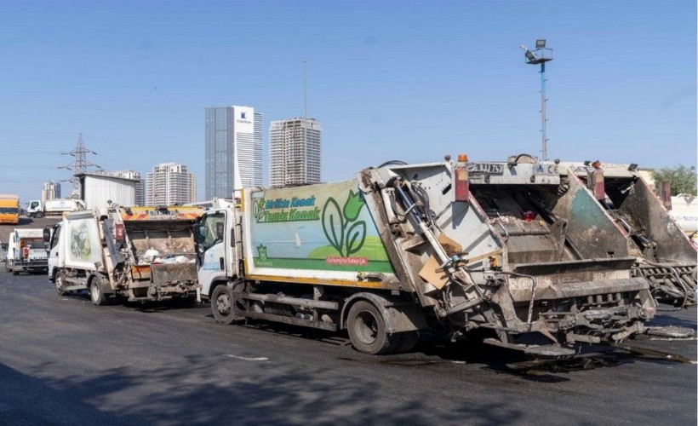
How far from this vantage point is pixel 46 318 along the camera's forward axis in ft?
46.9

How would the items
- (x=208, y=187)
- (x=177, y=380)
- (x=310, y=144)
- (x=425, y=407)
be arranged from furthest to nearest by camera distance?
(x=208, y=187), (x=310, y=144), (x=177, y=380), (x=425, y=407)

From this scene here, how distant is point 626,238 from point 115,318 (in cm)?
1031

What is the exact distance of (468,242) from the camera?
8258 millimetres

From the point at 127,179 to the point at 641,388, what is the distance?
85.7ft

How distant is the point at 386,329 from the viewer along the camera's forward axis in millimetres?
9000

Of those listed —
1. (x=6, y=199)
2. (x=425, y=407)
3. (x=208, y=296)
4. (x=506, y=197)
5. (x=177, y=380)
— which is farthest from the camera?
(x=6, y=199)

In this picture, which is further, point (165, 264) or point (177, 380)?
point (165, 264)

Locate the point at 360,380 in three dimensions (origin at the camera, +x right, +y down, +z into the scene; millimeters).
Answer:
(132, 1915, 7738)

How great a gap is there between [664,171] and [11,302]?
127 ft

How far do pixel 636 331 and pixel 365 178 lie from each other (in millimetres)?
3997

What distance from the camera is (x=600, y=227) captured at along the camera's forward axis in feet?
30.6

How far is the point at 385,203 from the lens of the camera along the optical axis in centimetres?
908

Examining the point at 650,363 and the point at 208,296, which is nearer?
the point at 650,363

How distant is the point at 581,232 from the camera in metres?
9.50

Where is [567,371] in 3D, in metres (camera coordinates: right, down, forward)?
(2.64, 1.91, 8.17)

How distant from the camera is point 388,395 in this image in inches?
276

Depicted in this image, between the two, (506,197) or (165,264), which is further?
(165,264)

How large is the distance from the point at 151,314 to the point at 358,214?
746cm

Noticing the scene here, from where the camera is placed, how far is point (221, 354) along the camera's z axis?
31.3ft

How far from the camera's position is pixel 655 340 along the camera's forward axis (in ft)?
34.6

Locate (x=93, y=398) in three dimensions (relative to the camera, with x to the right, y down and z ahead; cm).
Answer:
(-266, 193, 703)

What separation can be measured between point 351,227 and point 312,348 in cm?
195
